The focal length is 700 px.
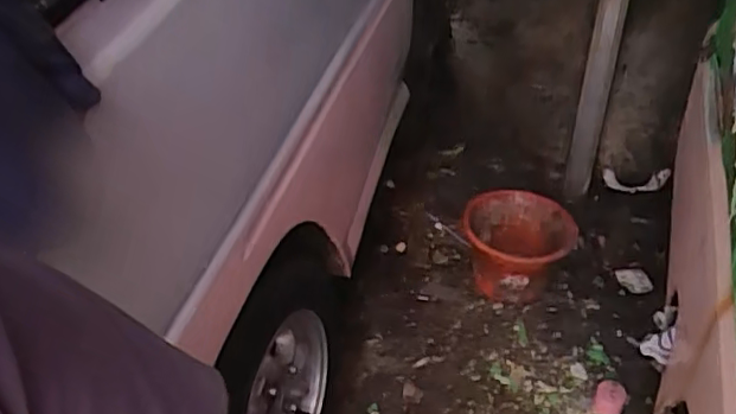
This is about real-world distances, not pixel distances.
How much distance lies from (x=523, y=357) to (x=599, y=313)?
0.809 feet

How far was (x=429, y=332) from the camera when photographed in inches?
66.24

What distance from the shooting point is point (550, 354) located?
1602 mm

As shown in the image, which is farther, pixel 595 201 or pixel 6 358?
pixel 595 201

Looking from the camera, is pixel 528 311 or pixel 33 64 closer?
pixel 33 64

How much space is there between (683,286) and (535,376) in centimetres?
56.3

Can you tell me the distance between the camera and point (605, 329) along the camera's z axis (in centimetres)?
166.3

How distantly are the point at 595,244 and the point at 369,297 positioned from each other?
620 millimetres

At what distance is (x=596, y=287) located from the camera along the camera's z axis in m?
1.73

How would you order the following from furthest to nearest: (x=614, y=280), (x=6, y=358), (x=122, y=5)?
(x=614, y=280), (x=122, y=5), (x=6, y=358)

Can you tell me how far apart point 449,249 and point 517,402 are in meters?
0.46

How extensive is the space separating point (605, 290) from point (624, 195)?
1.098 feet

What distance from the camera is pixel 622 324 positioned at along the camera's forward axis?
5.453 feet

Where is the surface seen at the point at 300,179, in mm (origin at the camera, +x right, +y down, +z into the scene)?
(-112, -45, 1159)

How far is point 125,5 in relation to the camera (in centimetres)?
80.8

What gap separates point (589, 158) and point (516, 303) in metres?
0.51

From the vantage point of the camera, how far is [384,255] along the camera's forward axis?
1834mm

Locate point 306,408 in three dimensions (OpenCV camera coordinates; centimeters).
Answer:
(-11.8, 38.7, 134.2)

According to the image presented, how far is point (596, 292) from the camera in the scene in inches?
68.34

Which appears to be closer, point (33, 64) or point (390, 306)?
point (33, 64)

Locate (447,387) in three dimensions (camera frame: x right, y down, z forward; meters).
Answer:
(0.179, 0.405, 1.573)

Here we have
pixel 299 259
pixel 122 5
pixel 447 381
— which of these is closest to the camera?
pixel 122 5

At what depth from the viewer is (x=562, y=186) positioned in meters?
1.97
